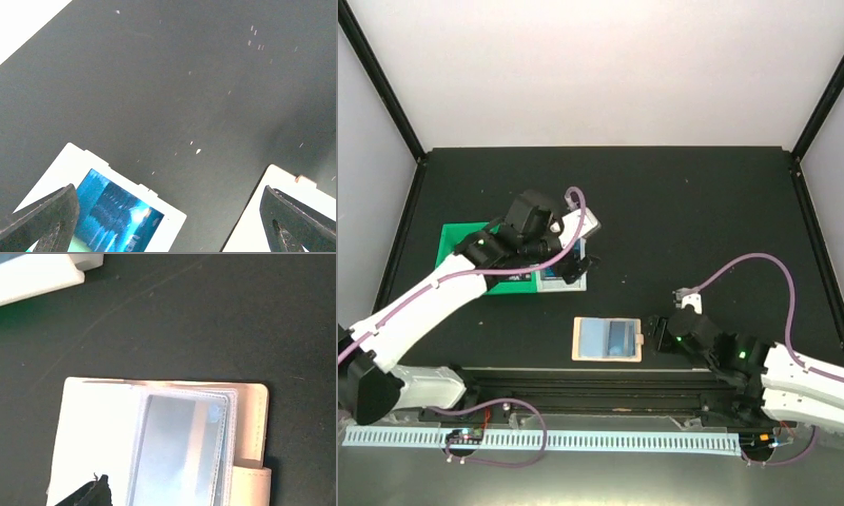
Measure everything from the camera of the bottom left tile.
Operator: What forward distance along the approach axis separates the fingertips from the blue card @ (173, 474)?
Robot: About 0.075 metres
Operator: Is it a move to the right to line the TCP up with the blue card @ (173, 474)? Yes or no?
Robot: No
